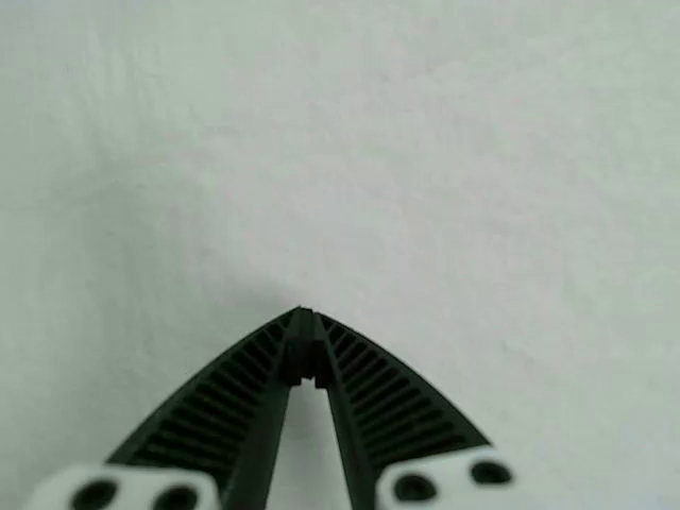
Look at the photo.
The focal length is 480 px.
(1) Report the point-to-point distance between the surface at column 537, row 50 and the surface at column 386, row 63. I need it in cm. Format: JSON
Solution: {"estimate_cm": 4.5}
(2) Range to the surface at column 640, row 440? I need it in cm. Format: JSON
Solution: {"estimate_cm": 12.4}
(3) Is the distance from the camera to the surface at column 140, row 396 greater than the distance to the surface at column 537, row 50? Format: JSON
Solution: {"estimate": true}
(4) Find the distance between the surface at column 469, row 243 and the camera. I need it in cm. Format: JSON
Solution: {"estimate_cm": 14.0}
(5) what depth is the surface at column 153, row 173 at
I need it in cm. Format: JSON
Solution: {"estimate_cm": 17.2}
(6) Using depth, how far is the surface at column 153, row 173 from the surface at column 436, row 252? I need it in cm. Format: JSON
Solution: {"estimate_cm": 10.3}
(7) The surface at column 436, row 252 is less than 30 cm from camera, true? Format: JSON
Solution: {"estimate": true}
